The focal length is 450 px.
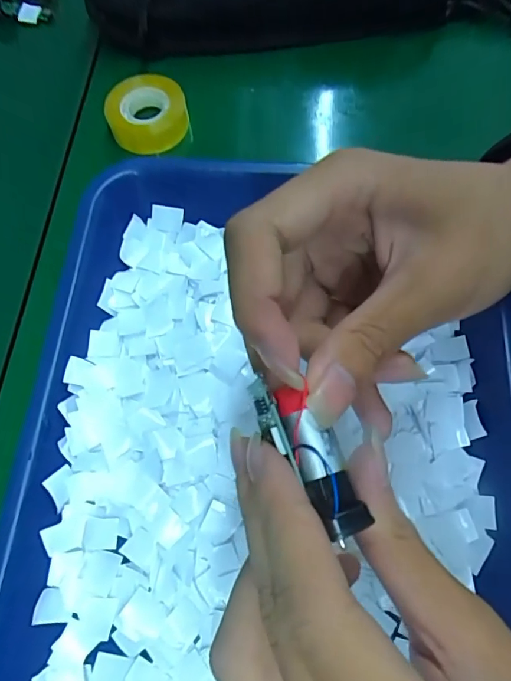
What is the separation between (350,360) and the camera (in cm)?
13.7

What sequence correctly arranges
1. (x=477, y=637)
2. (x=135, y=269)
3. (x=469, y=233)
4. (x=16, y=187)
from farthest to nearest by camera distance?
(x=16, y=187) → (x=135, y=269) → (x=469, y=233) → (x=477, y=637)

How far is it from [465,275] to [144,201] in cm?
21.4

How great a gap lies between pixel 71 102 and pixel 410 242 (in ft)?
1.402

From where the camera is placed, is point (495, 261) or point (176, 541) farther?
point (176, 541)

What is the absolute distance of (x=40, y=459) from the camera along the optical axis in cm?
22.1

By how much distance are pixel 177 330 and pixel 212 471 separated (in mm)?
80

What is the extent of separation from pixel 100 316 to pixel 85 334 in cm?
1.7

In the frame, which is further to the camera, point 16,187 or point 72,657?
point 16,187

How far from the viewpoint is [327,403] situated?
5.14 inches

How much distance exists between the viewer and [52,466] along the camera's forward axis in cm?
22.6

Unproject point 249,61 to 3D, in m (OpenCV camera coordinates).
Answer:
(-0.005, -0.228, 0.365)

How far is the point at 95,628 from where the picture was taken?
219mm

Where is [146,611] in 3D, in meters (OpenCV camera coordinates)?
(-0.053, 0.132, 0.218)

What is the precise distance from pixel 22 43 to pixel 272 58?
0.736 ft

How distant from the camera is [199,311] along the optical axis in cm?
25.2

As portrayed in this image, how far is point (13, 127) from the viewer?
0.430 meters

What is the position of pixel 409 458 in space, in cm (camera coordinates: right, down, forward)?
(8.1, 6.3, 23.7)

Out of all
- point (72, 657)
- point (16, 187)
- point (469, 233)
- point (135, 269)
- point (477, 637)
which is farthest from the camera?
point (16, 187)

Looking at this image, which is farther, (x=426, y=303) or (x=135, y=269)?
(x=135, y=269)

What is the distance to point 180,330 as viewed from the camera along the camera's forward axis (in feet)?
0.830

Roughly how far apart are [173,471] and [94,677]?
10.1cm

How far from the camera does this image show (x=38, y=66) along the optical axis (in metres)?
0.410
